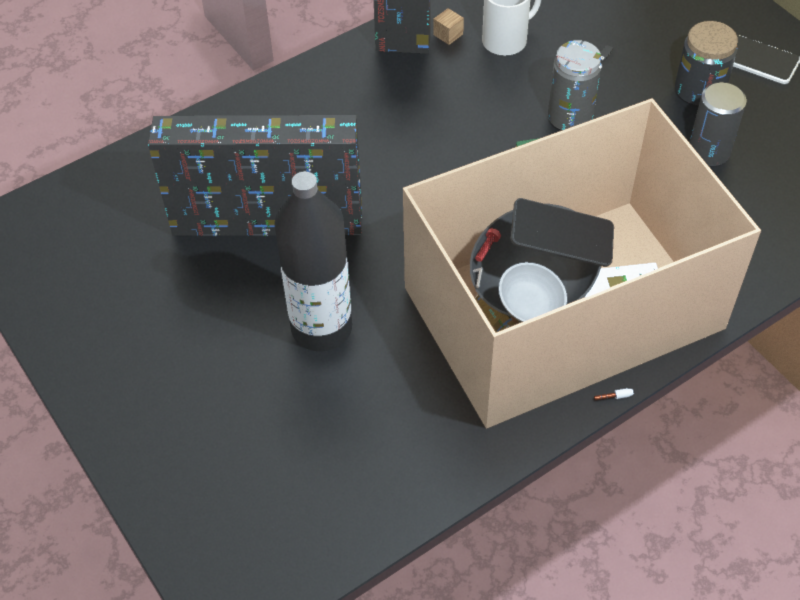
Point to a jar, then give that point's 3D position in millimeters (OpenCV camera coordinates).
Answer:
(705, 59), at (476, -375, 1890)

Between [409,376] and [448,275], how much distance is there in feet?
0.67

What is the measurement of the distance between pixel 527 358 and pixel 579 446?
0.17 metres

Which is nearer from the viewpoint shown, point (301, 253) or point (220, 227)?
point (301, 253)

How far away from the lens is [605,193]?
179.9 centimetres

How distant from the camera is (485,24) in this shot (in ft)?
6.63

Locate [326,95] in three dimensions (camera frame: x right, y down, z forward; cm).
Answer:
(-12.1, -33.7, 199.7)

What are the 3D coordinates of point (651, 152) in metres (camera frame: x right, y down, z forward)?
(0.358, -0.210, 1.725)

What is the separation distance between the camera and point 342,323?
5.490 feet

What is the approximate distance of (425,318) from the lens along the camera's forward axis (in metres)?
1.72

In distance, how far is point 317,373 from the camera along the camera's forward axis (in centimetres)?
168.1

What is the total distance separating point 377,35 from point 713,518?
1189mm

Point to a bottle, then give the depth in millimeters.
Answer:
(314, 266), 1544 millimeters

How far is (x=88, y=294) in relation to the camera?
69.56 inches

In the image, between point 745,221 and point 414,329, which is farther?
point 414,329

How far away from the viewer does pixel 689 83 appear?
6.358 ft

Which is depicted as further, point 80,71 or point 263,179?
point 80,71

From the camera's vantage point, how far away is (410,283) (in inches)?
67.99

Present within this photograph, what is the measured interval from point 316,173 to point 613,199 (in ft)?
1.49
